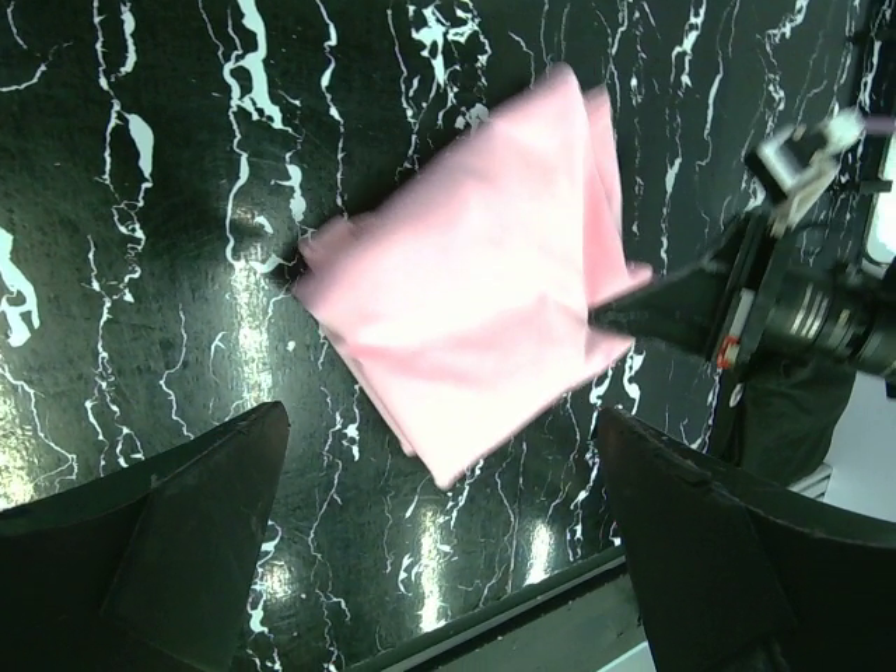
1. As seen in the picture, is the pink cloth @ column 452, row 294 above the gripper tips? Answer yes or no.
Yes
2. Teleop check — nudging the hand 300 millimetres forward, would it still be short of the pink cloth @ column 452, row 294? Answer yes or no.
No
